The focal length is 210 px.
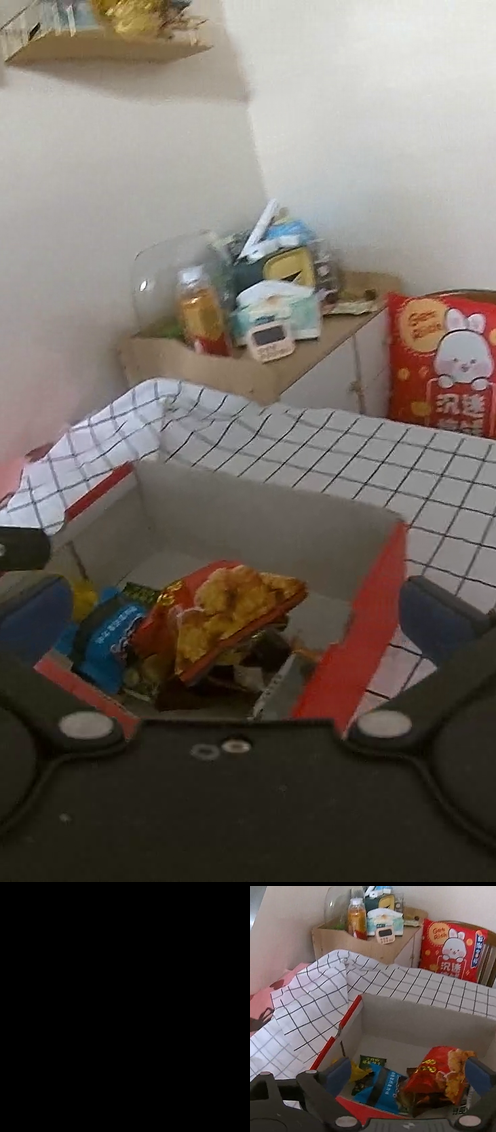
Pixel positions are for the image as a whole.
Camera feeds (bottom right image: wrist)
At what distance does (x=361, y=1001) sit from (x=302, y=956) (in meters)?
0.48

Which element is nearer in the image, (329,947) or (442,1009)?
(442,1009)

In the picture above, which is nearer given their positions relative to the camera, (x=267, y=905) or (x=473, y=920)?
(x=267, y=905)

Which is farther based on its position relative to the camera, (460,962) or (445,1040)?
(460,962)

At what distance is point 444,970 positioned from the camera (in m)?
1.07

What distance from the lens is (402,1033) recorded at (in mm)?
433

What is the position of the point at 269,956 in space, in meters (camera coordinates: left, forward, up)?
(0.345, 0.621, 0.167)

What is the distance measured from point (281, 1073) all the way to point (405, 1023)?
0.914 feet

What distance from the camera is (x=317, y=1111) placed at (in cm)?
6.8

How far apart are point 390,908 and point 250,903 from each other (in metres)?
0.91

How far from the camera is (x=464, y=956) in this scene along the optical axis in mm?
1006

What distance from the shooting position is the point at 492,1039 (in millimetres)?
357

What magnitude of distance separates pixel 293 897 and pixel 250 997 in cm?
35.8

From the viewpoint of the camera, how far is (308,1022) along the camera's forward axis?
1.626 ft

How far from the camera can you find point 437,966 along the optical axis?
1.07 meters

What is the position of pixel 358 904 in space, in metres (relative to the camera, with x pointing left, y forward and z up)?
(0.063, 0.667, 0.360)

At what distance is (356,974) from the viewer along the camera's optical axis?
0.62 m
